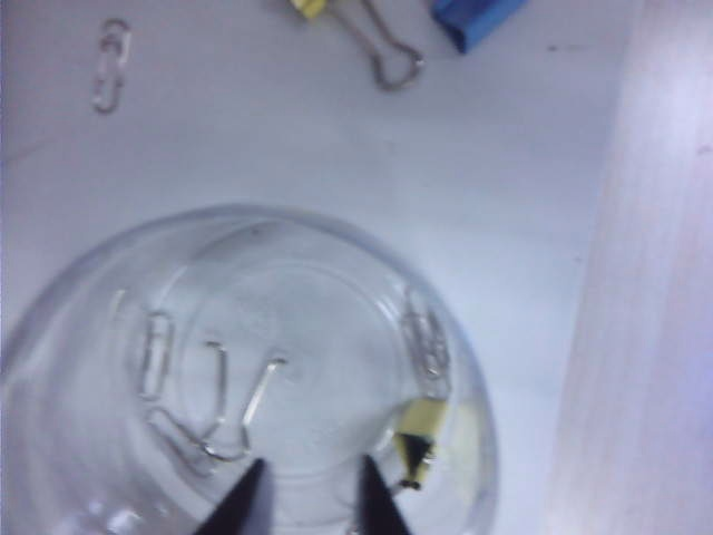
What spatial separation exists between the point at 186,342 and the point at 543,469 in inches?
4.70

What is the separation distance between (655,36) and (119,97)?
0.671 ft

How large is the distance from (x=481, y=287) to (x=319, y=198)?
0.057m

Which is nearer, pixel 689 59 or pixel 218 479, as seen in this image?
pixel 218 479

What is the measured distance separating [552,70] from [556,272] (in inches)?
2.40

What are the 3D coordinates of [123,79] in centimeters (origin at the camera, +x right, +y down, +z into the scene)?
(-7.4, -5.7, 15.4)

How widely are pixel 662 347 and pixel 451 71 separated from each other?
0.487ft

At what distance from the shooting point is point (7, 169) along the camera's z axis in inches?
6.15

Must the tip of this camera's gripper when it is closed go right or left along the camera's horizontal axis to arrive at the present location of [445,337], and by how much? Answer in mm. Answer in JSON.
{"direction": "right", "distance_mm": 34}

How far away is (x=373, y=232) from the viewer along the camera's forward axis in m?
0.156

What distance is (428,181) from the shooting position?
15.5 cm

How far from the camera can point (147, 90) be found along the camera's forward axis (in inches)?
6.08

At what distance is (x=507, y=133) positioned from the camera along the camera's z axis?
0.154 meters

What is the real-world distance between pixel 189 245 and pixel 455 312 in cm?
8.5

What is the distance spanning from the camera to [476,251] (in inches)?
6.17

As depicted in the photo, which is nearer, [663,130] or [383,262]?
[383,262]

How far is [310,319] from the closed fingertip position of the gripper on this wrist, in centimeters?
6.8

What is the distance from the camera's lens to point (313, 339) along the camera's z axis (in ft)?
0.521

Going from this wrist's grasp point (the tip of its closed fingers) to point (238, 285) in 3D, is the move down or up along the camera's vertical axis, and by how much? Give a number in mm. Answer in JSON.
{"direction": "up", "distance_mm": 33}

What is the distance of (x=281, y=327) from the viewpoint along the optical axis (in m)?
0.158

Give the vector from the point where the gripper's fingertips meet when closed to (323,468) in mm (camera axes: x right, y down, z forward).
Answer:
(-4, 26, 66)

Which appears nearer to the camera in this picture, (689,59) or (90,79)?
(90,79)

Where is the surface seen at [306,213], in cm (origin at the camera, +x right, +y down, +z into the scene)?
(-1.8, -1.7, 15.6)

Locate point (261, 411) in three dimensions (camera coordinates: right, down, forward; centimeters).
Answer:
(-3.3, 4.5, 16.0)

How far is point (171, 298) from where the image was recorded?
0.518 feet
